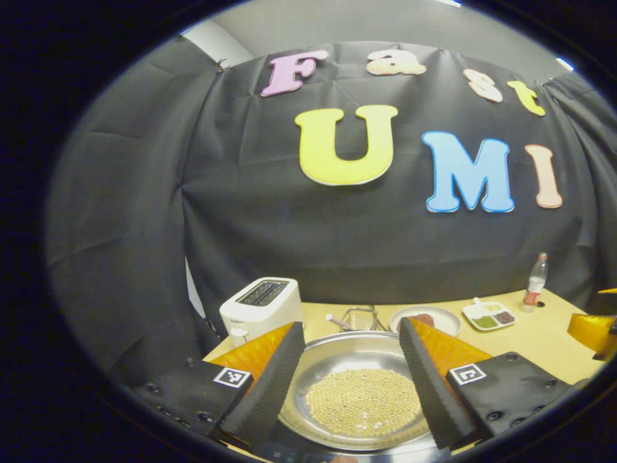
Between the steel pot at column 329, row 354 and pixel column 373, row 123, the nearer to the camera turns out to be the steel pot at column 329, row 354.
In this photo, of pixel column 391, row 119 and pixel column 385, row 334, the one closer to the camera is pixel column 385, row 334.
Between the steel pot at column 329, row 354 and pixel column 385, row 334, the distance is 0.121 m.
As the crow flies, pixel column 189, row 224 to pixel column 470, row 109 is 1.300 m.
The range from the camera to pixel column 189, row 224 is 0.800 m.
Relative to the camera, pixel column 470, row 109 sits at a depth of 0.490 m.
